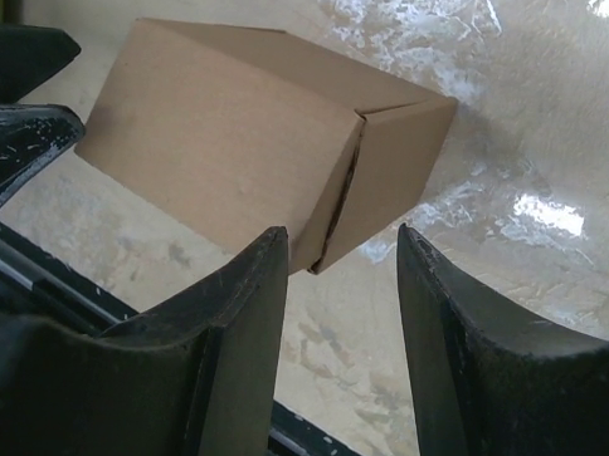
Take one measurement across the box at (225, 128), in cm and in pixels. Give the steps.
Real size ~ 14.9 cm
Edge pixels: (107, 82), (415, 204)
Apparent size = sqrt((415 - 107)**2 + (204 - 82)**2) = 331 px
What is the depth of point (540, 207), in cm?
23.3
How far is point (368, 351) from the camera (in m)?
0.298
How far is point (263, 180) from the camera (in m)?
0.164
